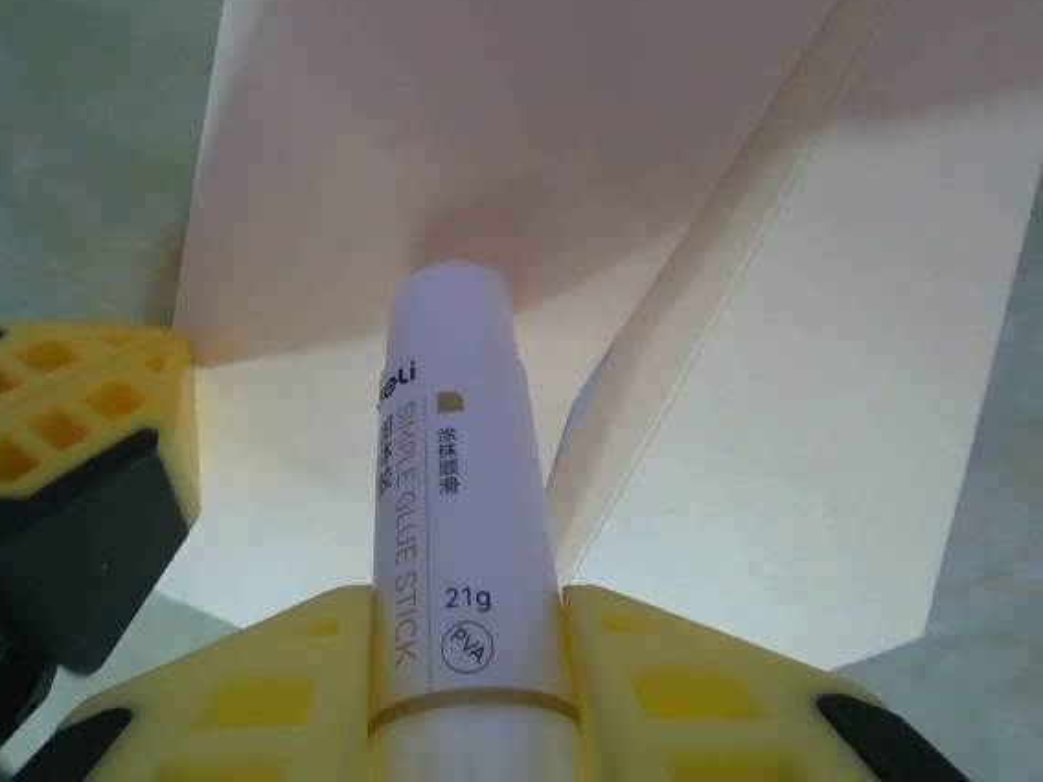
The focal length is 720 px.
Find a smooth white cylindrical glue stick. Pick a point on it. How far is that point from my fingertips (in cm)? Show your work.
Where the fingertips would meet: at (472, 622), depth ~ 9.3 cm
Smooth white cylindrical glue stick: at (473, 690), depth ~ 7.3 cm
Forward = object depth - fingertip depth = 7.3 - 9.3 = -2.0 cm
Right of the fingertips ~ 0.0 cm
Down from the fingertips ~ -0.1 cm
Total distance = sqrt(forward**2 + right**2 + down**2) = sqrt((-2.0)**2 + 0.0**2 + (-0.1)**2) = 2.0 cm
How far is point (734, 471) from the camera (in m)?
0.18
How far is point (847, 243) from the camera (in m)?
0.15
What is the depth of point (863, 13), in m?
0.13
